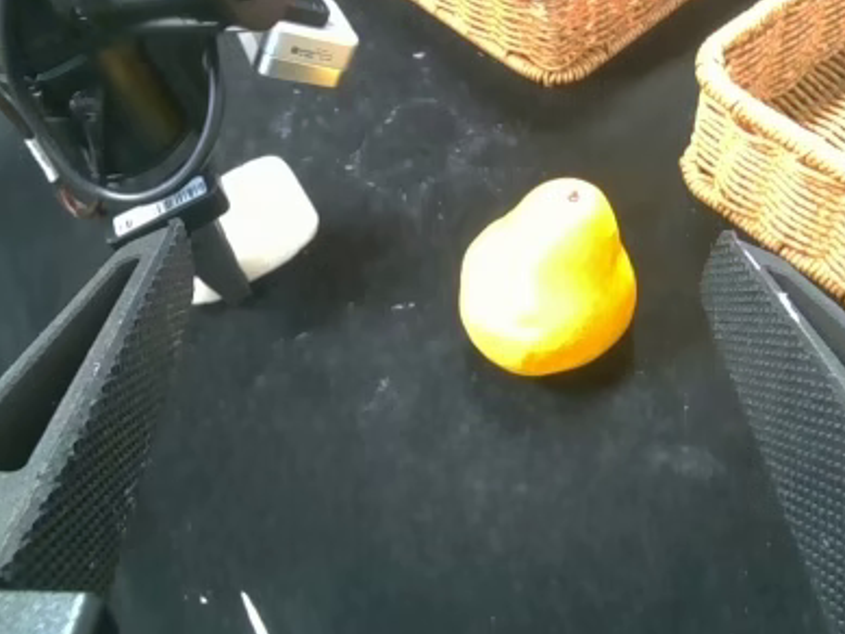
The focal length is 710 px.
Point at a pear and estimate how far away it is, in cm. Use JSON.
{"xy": [548, 281], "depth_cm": 26.6}
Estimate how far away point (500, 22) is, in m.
0.399
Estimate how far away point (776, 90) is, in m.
0.344
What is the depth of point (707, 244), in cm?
32.4
